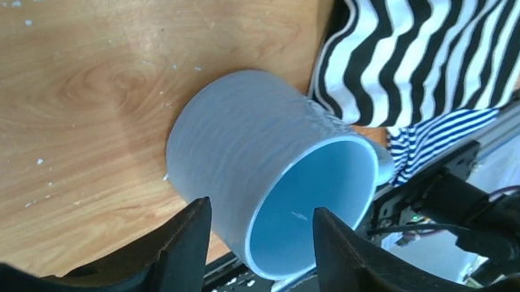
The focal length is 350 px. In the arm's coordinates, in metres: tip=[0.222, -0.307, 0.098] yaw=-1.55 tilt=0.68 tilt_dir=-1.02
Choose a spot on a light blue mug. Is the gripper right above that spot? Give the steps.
Light blue mug: pixel (251, 146)
Going straight down, the gripper lands at: (241, 193)
Error right in the image ≈ 0.012 m
Error up in the image ≈ 0.016 m
Image right, in the arm's axes = (cos(yaw), sin(yaw)) = (cos(-1.55), sin(-1.55)) = (0.021, -1.000)
Image up, in the arm's axes = (-sin(yaw), cos(yaw)) = (1.000, 0.021)
Move = error right * image right + error up * image up = 0.012 * (0.021, -1.000) + 0.016 * (1.000, 0.021) = (0.016, -0.012) m
Target = tip + move = (0.222, -0.307) + (0.016, -0.012) = (0.238, -0.319) m
Distance to move = sqrt(0.016^2 + (-0.012)^2) = 0.02000 m
Lined up (within 0.02 m)? 0.02000 >= 0.02, so no
